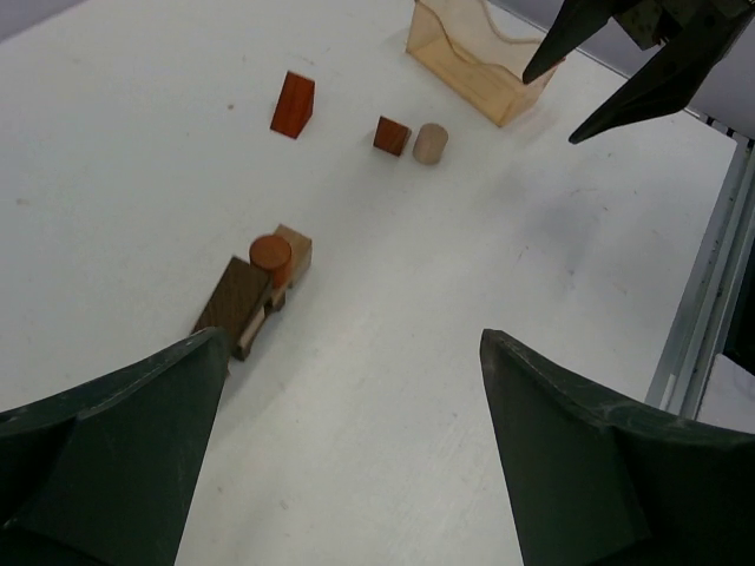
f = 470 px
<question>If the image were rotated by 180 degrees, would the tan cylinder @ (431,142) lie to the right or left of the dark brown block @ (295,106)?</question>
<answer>left</answer>
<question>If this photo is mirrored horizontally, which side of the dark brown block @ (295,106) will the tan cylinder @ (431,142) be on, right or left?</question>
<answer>left</answer>
